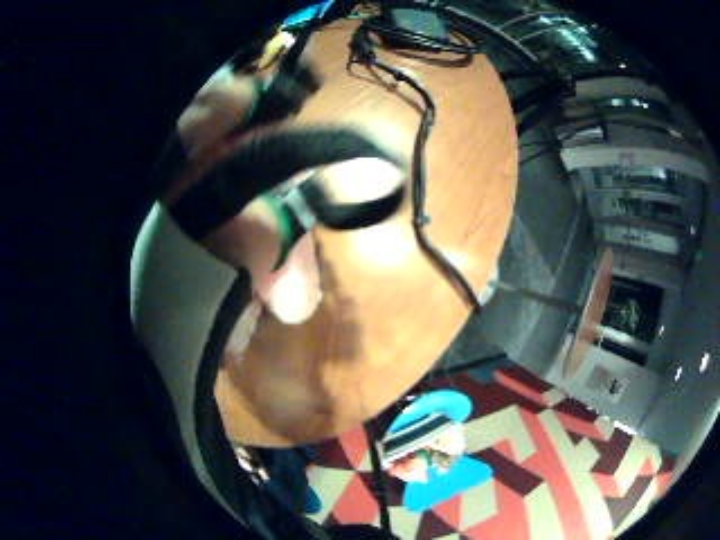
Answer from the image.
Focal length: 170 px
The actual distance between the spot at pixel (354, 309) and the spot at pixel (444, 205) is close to 11.1 cm.
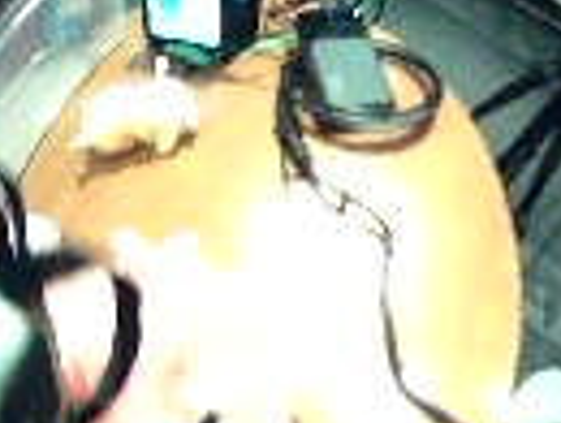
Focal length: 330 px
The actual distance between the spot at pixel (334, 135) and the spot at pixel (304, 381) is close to 21.7 cm.
